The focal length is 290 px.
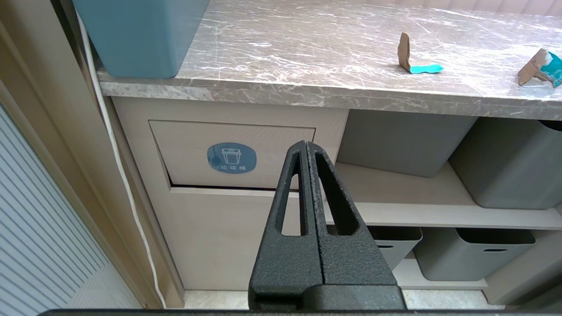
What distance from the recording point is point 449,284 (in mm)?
1077

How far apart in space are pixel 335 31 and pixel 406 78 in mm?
221

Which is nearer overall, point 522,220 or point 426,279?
point 522,220

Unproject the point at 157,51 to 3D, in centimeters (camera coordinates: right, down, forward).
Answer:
(-16.4, -14.8, 37.3)

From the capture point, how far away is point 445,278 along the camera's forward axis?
106.1 cm

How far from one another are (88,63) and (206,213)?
43.9 centimetres

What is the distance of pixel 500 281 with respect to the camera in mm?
1018

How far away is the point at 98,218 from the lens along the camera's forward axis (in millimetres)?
594

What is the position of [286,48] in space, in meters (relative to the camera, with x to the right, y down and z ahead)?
(0.009, -0.208, 0.516)

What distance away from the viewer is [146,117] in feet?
1.65

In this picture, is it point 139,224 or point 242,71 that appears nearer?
point 242,71

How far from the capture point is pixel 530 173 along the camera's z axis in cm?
70.1

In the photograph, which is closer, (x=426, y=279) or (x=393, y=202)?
(x=393, y=202)

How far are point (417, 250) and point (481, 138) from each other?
1.734ft

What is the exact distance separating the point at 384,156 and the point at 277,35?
1.645 feet

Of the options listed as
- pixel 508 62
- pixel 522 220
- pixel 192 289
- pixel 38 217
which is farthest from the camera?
pixel 192 289

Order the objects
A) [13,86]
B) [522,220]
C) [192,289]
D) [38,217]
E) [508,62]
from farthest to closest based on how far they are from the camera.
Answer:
[192,289] > [522,220] > [508,62] > [38,217] > [13,86]

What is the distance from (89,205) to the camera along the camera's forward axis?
565 millimetres

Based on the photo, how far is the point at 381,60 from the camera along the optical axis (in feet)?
1.69

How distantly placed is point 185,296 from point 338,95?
94.8 centimetres

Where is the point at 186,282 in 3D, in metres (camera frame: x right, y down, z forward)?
(-0.344, 0.431, 1.019)

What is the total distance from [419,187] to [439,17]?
48.2 centimetres

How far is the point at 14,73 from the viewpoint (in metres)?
0.37
